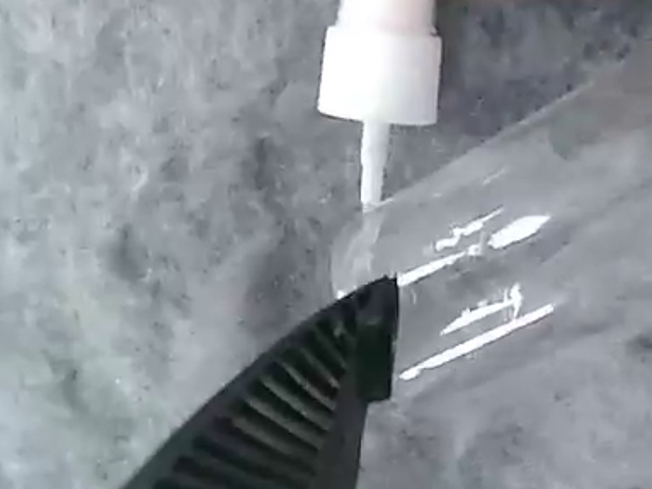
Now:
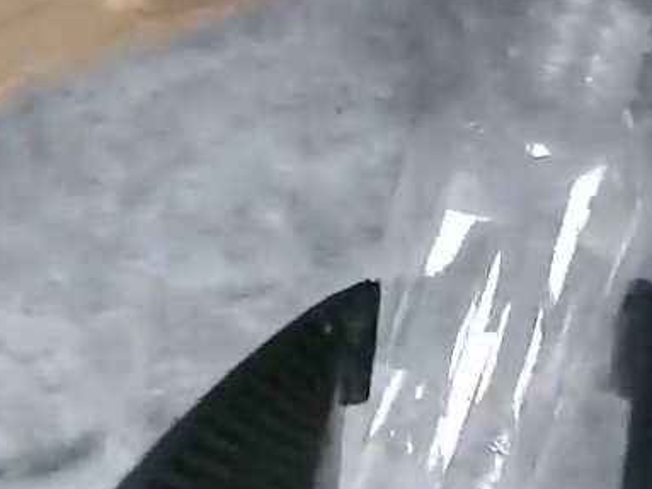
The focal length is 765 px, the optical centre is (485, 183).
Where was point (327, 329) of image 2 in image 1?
on the gripper
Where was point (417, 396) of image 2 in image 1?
out of view
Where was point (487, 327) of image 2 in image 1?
out of view
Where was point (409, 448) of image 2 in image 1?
out of view
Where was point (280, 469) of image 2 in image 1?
on the gripper
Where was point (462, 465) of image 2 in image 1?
out of view
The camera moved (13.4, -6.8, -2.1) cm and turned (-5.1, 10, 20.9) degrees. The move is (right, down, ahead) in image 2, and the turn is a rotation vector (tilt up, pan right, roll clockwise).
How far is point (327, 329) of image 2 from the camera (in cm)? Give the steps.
Same point in image 1: it moves with the camera, so can't triangulate
Depth by eye ≈ 11.5 cm
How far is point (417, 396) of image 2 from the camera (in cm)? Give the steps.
Same point in image 1: out of view, so can't triangulate
Depth by eye ≈ 15.3 cm
